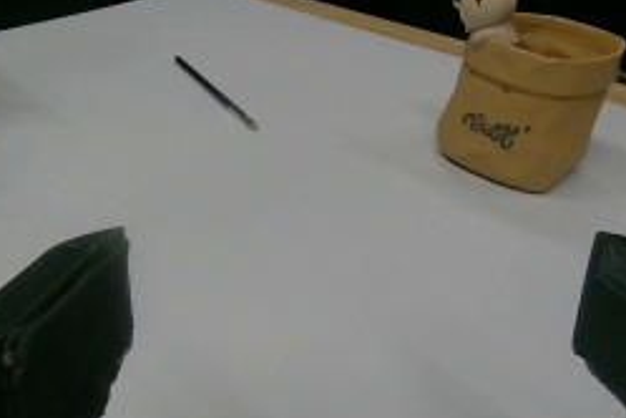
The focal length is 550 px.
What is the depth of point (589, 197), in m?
0.302
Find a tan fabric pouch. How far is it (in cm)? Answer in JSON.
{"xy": [519, 114], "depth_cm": 28.2}
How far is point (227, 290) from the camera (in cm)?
24.6
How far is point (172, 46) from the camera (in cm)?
49.7
